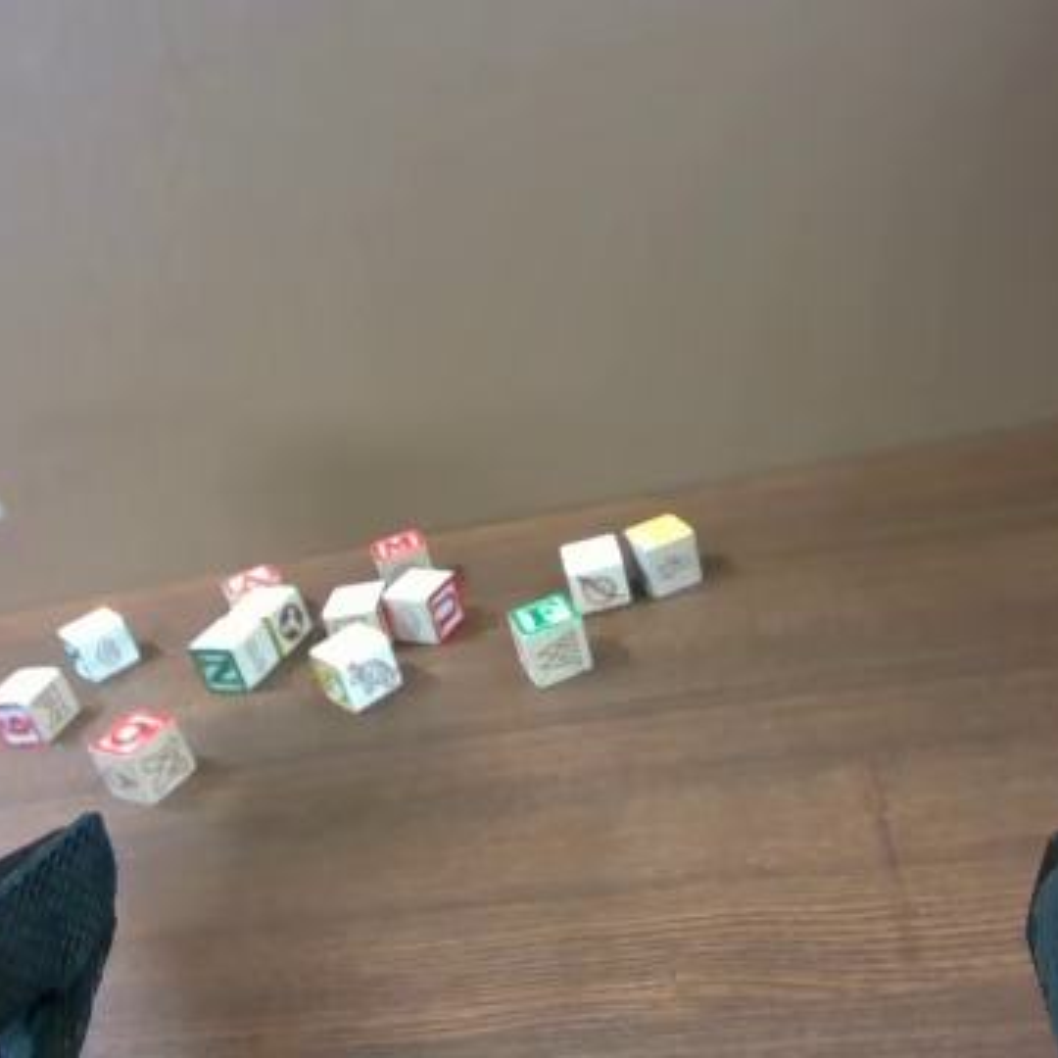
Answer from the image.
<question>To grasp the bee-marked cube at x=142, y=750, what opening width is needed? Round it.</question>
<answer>4 cm</answer>
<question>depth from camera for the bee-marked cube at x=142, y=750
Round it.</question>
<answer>43 cm</answer>
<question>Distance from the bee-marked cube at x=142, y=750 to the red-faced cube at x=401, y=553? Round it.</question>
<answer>18 cm</answer>
